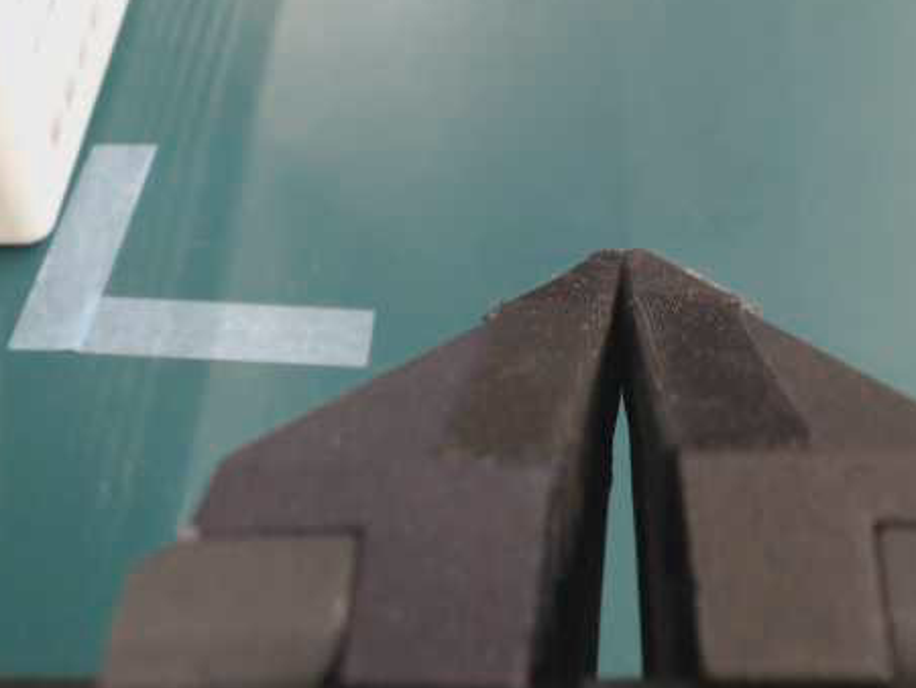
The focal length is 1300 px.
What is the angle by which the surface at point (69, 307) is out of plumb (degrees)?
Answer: 89
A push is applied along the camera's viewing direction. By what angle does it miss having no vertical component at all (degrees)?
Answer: 53
